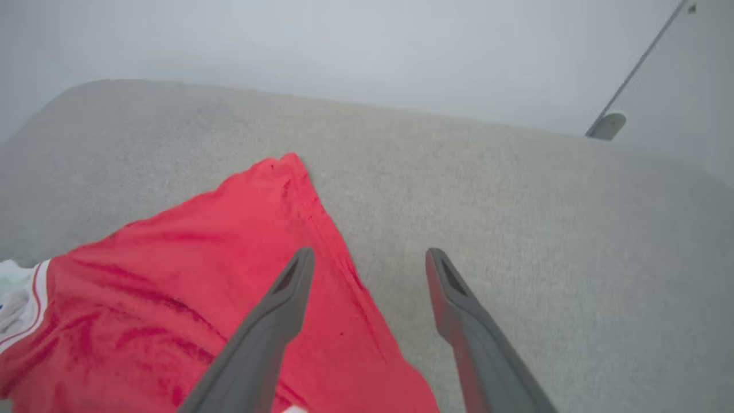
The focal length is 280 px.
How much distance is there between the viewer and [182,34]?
53.5 centimetres

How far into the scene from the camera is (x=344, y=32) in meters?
0.46

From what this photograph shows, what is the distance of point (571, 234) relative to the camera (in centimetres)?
27.5

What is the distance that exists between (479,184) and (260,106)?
0.32 meters

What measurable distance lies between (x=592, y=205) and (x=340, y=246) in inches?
10.54

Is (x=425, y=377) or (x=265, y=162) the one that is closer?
(x=425, y=377)

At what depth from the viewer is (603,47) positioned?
38.6 cm

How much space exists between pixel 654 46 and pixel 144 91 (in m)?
0.79

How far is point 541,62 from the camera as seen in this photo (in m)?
0.43

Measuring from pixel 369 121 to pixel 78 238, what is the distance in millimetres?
367

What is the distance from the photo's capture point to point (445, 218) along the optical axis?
286 millimetres

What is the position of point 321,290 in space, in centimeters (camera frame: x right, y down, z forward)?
(-3.9, 7.4, 25.0)

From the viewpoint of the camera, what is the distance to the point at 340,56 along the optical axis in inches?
19.61

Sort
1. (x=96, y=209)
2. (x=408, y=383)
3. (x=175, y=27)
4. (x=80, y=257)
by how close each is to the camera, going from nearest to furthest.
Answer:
(x=408, y=383), (x=80, y=257), (x=96, y=209), (x=175, y=27)

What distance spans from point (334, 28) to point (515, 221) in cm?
40.7

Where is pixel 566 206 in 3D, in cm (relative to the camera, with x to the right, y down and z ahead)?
(21.0, 0.1, 29.4)

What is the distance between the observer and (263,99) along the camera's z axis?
0.42 m

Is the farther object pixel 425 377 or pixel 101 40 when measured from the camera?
pixel 101 40

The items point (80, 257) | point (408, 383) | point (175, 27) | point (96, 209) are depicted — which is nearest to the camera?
point (408, 383)

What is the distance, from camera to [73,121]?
0.43 m

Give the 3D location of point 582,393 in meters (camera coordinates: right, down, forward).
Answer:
(0.165, 0.142, 0.208)

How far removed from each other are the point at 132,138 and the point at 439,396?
19.10 inches

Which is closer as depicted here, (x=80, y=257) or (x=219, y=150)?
(x=80, y=257)
